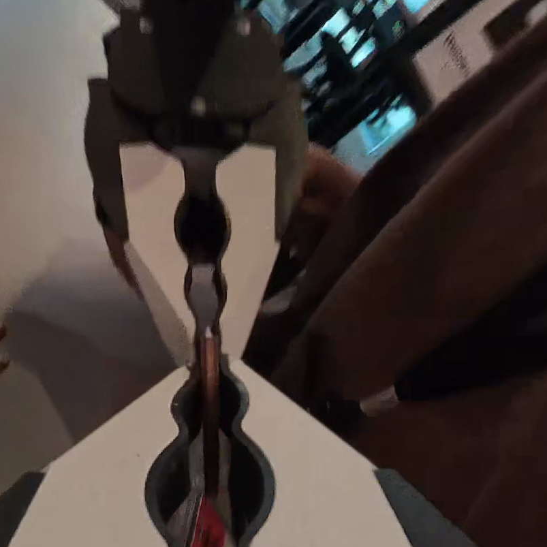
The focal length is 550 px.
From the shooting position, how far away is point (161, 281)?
0.215 metres

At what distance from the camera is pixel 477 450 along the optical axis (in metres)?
0.288

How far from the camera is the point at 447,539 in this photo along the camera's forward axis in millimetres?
78

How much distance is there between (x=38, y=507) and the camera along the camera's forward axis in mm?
78

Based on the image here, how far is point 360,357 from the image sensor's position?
0.319 metres

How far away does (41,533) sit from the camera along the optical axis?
7.2 cm

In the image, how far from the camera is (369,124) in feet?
15.055

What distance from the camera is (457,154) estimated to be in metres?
0.341
